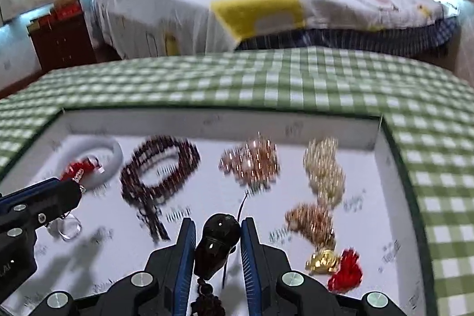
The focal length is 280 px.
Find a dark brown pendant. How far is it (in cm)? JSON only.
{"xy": [216, 244], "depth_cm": 11.4}
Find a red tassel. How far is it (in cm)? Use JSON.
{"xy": [347, 273], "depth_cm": 13.7}
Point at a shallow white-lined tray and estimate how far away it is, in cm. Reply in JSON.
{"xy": [219, 120], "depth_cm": 24.3}
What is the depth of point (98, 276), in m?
0.159
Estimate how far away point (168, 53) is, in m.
0.721
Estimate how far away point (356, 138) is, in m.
0.216
